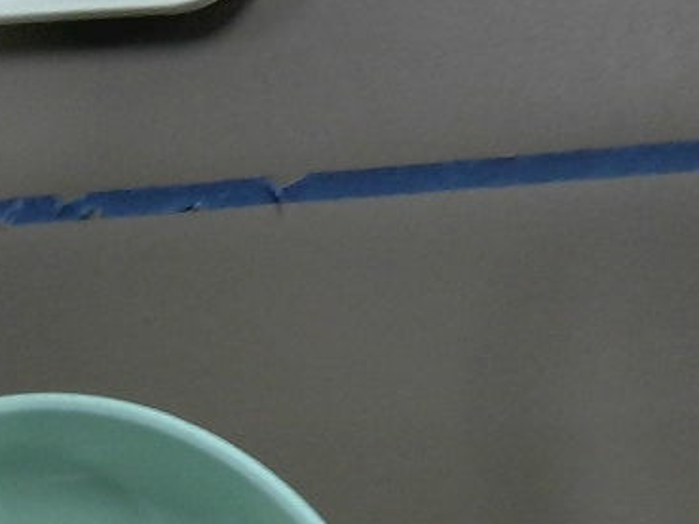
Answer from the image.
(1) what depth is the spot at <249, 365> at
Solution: about 295 mm
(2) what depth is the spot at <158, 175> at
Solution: about 306 mm
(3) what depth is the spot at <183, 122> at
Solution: about 306 mm
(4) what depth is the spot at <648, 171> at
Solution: about 279 mm
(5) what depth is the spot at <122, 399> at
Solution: about 302 mm
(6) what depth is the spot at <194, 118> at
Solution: about 305 mm
